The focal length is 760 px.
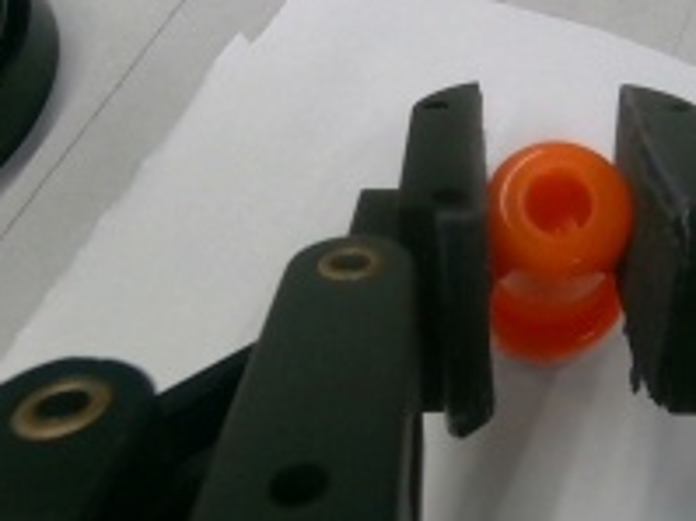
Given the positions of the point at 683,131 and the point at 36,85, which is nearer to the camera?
the point at 683,131

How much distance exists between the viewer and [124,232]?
0.438 feet

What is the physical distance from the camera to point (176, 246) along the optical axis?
0.131m

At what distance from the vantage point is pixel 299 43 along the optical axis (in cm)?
14.4

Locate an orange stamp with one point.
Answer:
(554, 243)

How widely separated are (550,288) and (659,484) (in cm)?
3.3

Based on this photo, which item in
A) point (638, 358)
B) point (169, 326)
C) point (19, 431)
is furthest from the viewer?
point (169, 326)

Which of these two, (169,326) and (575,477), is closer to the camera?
(575,477)

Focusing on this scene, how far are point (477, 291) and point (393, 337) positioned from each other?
0.017 meters

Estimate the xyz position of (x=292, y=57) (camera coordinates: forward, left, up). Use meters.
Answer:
(0.143, 0.010, 0.038)

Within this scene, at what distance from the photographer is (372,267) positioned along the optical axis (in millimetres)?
75

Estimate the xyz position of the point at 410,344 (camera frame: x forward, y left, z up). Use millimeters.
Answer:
(66, -6, -7)

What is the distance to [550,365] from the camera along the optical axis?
10.8 cm

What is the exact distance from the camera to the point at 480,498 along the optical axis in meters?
0.106

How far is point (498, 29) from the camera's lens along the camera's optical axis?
0.139m

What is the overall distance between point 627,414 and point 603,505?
13 mm

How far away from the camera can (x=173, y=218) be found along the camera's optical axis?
13.3 cm

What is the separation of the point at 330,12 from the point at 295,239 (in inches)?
1.89
